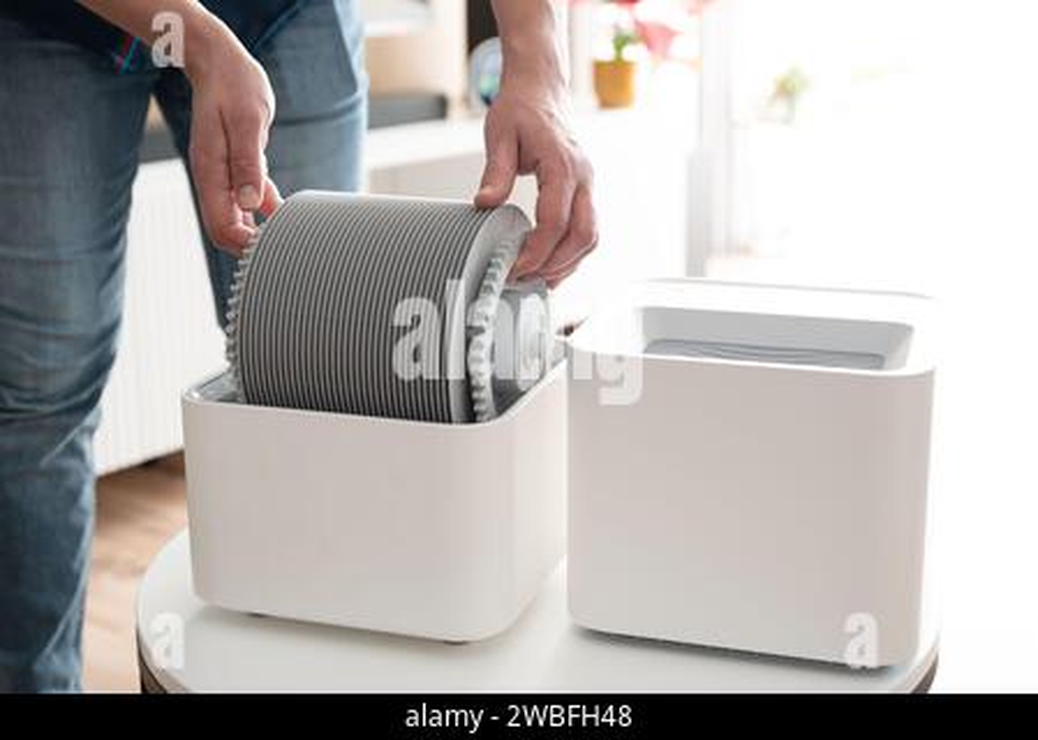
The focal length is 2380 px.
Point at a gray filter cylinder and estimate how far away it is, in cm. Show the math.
Pixel: (387, 311)
Opposite edges: (232, 304), (546, 315)
Size in the image = √((546 - 232)² + (315 - 304)²) = 314 px
True size ≈ 22.9 cm
Distance from the camera = focal length · true size / size in the image = 2380 · 22.9 / 314 = 173.6 cm
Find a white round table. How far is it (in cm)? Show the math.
Pixel: (428, 664)
Opposite edges: (137, 637), (928, 678)
Size in the image = √((928 - 137)² + (678 - 637)²) = 792 px
True size ≈ 58.2 cm
Distance from the camera = focal length · true size / size in the image = 2380 · 58.2 / 792 = 174.9 cm
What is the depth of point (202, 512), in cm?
177.3
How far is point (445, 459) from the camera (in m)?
1.690
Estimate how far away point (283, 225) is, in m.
1.767
